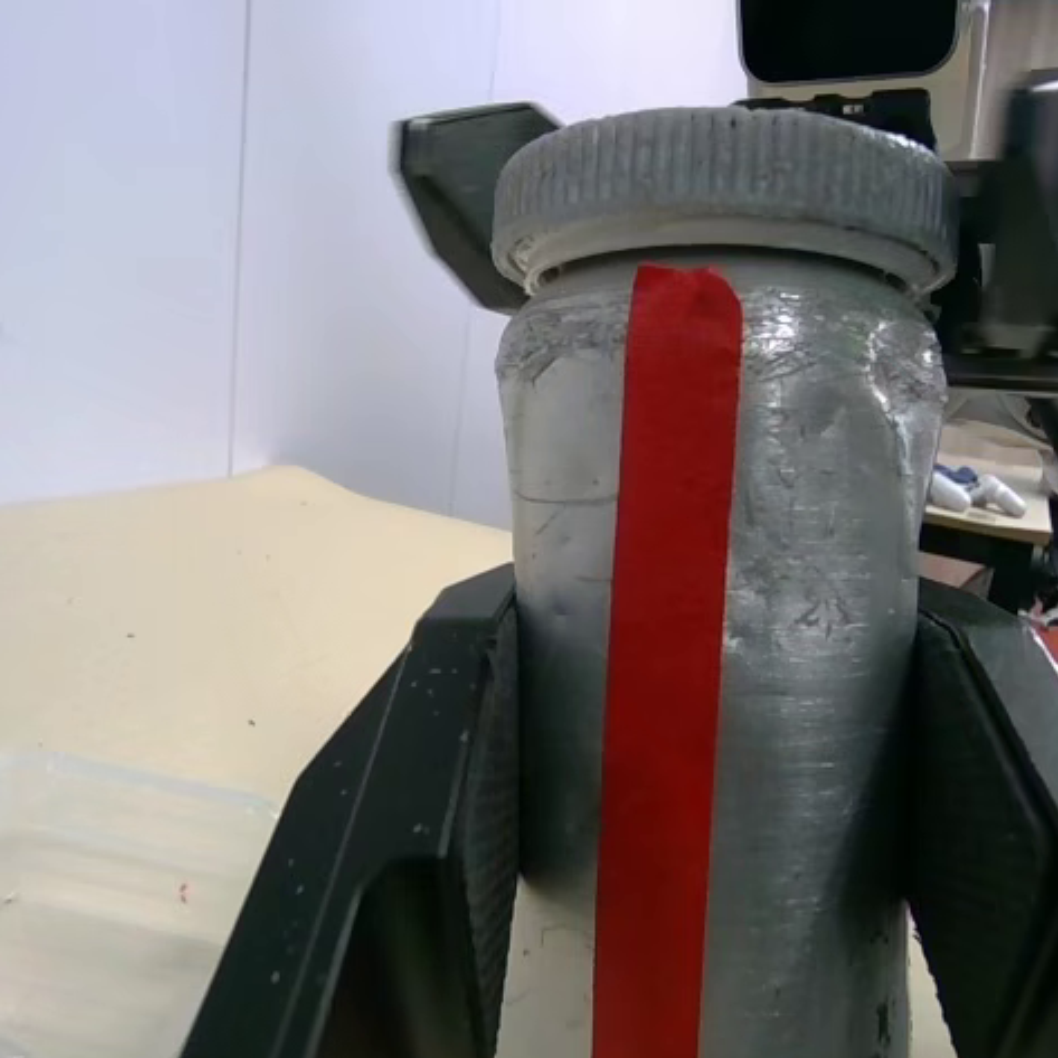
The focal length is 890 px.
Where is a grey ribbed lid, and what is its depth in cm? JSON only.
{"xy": [669, 177], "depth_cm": 7.2}
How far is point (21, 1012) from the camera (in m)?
0.222
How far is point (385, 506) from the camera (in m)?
0.822
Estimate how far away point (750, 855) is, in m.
0.071
